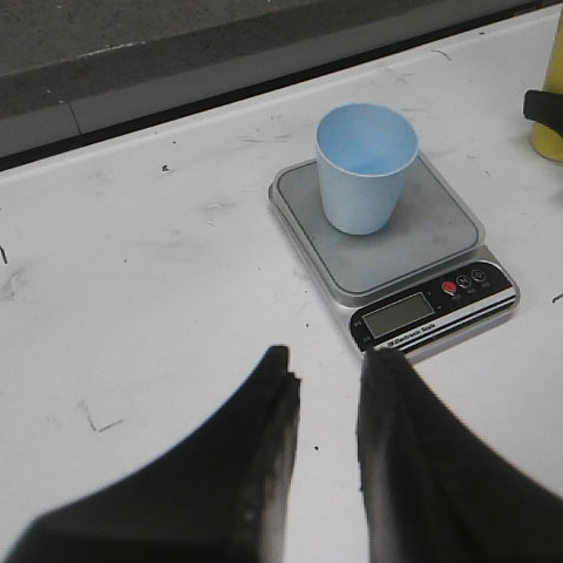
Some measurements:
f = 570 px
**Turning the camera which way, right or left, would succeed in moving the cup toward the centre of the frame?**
right

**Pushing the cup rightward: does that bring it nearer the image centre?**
no

